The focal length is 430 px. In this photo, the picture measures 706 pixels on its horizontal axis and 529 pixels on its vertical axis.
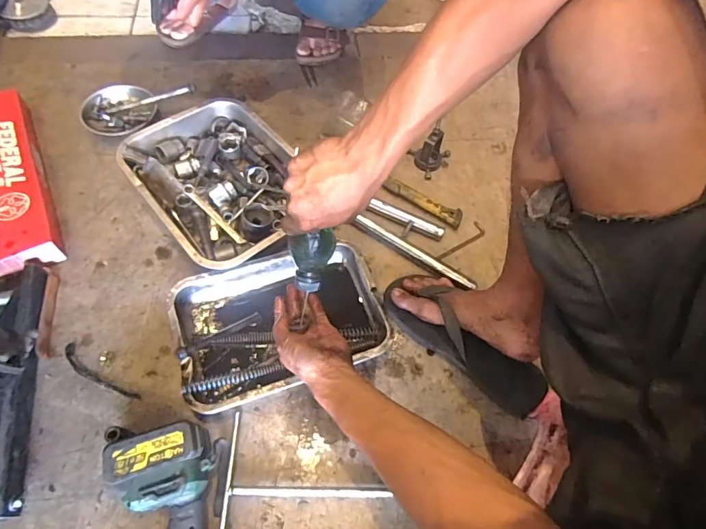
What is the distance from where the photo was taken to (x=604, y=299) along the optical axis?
13.27 inches

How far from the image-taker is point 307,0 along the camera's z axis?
0.755 meters

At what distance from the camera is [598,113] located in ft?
0.894

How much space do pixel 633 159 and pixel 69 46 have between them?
1.286 metres

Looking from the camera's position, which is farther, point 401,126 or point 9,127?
point 9,127

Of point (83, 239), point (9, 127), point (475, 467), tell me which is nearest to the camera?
point (475, 467)

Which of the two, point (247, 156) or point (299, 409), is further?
point (247, 156)

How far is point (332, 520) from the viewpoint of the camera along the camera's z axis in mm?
551

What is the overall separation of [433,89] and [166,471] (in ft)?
1.646

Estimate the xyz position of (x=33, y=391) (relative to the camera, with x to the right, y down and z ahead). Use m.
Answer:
(-0.445, 0.178, 0.594)

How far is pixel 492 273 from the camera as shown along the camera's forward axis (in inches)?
29.68

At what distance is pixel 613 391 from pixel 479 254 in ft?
1.407

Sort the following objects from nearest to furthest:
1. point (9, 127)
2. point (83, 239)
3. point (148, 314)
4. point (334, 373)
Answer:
1. point (334, 373)
2. point (148, 314)
3. point (83, 239)
4. point (9, 127)

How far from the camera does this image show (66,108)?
0.931m

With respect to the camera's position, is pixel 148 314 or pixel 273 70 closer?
pixel 148 314

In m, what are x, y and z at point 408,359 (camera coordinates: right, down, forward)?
(0.087, 0.151, 0.673)

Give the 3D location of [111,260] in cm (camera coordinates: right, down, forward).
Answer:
(-41.6, -0.6, 73.2)

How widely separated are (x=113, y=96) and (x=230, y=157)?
330 millimetres

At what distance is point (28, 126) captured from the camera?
85.8 cm

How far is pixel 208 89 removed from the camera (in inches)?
38.93

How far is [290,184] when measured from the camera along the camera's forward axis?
0.408 meters

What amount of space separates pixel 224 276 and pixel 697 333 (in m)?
0.580

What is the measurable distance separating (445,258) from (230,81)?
26.20 inches
